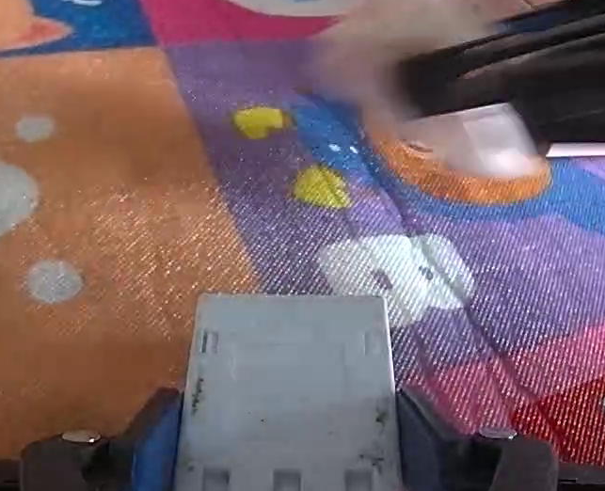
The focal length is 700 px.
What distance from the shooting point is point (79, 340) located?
0.183 m

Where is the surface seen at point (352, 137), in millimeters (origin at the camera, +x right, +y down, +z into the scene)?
(20, -42, 275)

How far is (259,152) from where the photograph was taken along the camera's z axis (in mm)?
258

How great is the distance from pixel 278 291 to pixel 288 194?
0.046 m

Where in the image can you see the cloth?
(375, 36)

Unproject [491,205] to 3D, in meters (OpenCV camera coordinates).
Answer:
(0.070, -0.015, 0.255)

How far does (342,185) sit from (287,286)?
56 mm

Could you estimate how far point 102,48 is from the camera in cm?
30.0

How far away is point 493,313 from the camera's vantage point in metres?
0.215

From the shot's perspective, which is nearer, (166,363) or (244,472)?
(244,472)

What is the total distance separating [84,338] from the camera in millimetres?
184

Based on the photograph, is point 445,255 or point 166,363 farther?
point 445,255

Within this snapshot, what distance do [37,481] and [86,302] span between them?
115 mm

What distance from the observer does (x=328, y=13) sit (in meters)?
0.361

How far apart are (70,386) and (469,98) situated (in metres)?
0.119

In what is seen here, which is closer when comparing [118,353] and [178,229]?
[118,353]

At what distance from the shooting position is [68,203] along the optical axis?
222 millimetres

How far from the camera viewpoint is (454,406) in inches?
7.35
